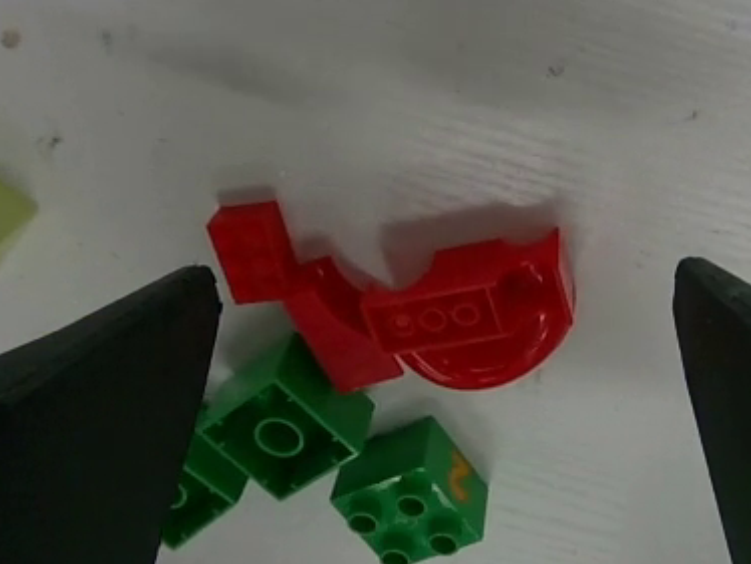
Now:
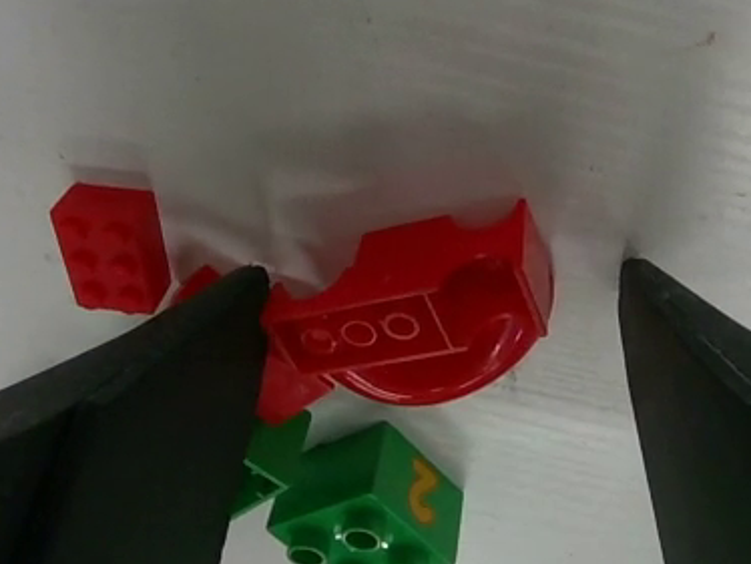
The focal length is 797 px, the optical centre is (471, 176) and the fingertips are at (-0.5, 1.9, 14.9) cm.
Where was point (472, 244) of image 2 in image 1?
[520, 256]
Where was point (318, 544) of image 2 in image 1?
[374, 512]
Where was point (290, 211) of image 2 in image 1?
[382, 231]
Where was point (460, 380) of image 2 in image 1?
[504, 367]
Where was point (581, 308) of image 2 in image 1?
[594, 316]
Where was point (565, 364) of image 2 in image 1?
[578, 367]
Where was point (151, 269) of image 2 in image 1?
[283, 270]
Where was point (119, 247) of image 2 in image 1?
[259, 253]
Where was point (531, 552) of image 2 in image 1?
[539, 548]
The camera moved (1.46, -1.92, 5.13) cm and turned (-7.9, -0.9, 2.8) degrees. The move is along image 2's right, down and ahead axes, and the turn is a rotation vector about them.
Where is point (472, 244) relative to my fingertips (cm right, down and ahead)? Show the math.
Match in image 1: (520, 256)
Lens distortion: small
With the camera's turn undone = (520, 256) rotated by (7.9, 0.9, -2.8) degrees = (534, 143)
Disparity in y = 143 - 244 = -101 px
Pixels from centre = 143 - 176 = -33 px
Depth = (focal length × move down - pixels from centre × move ahead) / disparity = (797 × (-1.92) - (-33) × 5.13) / (-101) = (-1530.24 - (-169.29)) / (-101) = -1360.95 / (-101) = 13.5 cm
Right of the camera = (x - centre x) × depth / focal length = (472 - 471) × 13.5 / 797 = 0.0 cm
Down from the camera = (y - centre y) × depth / focal length = (244 - 176) × 13.5 / 797 = 1.2 cm
Offset = (right, down, depth) - fingertips = (0.0, 1.2, 13.5) - (-0.5, 1.9, 14.9) = (0.5, -0.7, -1.4) cm
Would the fingertips close on that exact spot? maybe
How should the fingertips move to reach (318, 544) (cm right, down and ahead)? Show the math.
Match in image 1: (374, 512)
Lens distortion: small
With the camera's turn undone = (374, 512) rotated by (7.9, 0.9, -2.8) degrees = (404, 392)
Disparity in y = 392 - 544 = -152 px
Pixels from centre = 392 - 176 = 216 px
Depth = (focal length × move down - pixels from centre × move ahead) / disparity = (797 × (-1.92) - 216 × 5.13) / (-152) = (-1530.24 - 1108.08) / (-152) = -2638.32 / (-152) = 17.4 cm
Right of the camera = (x - centre x) × depth / focal length = (318 - 471) × 17.4 / 797 = -3.3 cm
Down from the camera = (y - centre y) × depth / focal length = (544 - 176) × 17.4 / 797 = 8.0 cm
Offset = (right, down, depth) - fingertips = (-3.3, 8.0, 17.4) - (-0.5, 1.9, 14.9) = (-2.8, 6.1, 2.5) cm
Would the fingertips close on that exact spot? no
